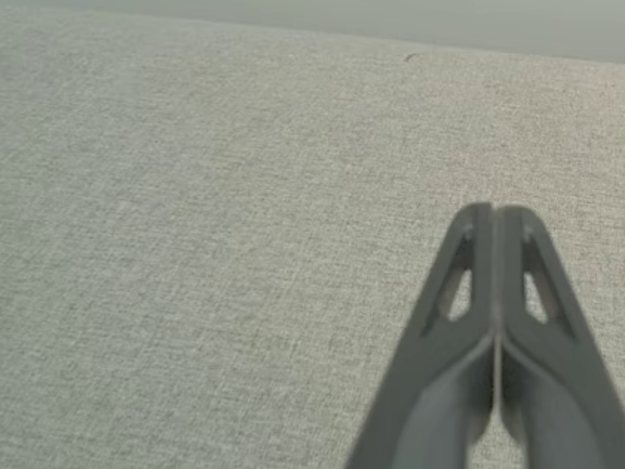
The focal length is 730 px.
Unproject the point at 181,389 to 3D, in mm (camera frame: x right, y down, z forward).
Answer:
(-42, 52, 268)

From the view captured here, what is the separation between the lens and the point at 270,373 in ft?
0.878

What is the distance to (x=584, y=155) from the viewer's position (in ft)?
1.118

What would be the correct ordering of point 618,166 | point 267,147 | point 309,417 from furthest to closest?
point 267,147, point 618,166, point 309,417

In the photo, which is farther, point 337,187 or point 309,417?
point 337,187

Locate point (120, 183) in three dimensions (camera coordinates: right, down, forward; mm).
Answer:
(-84, -24, 354)

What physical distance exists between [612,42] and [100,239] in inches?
18.95

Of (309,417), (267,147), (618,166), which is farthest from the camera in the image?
(267,147)

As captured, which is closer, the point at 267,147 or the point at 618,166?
the point at 618,166

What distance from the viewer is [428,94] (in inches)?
15.72

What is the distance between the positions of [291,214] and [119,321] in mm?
80

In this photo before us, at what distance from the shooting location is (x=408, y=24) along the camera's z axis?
2.231 feet

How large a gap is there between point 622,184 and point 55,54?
1.109 ft

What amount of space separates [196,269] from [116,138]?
0.107 m

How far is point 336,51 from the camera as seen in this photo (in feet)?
1.490

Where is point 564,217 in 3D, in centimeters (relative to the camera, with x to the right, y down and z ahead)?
(11.1, -0.7, 30.8)

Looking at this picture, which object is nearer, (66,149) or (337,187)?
(337,187)

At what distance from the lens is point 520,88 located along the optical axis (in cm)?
40.0

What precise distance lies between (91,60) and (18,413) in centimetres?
24.5

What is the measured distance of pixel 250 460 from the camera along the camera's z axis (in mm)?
247

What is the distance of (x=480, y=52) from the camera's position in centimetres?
44.3

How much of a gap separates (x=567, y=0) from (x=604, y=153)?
31.5 cm

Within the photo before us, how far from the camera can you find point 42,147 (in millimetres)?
383
